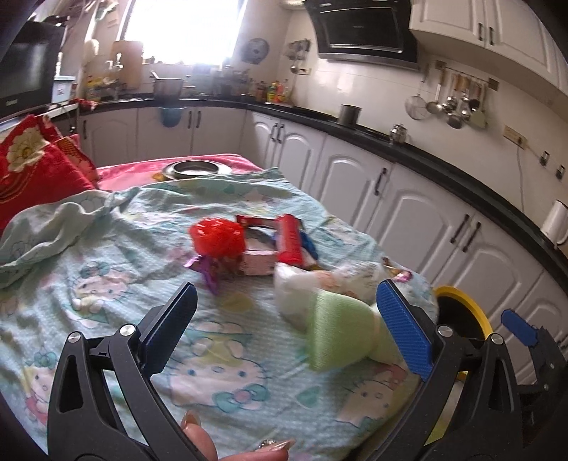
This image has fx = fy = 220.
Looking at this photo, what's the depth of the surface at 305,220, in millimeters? Its depth is about 470 millimeters.
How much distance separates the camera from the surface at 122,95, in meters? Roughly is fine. Somewhere near 1.19 meters.
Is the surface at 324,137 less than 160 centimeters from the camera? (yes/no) Yes.
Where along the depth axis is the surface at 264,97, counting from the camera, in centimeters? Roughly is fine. Maybe 187 centimeters.
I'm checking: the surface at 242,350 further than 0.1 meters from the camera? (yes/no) Yes.
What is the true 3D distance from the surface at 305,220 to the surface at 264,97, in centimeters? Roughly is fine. Around 188 centimeters, point to point.
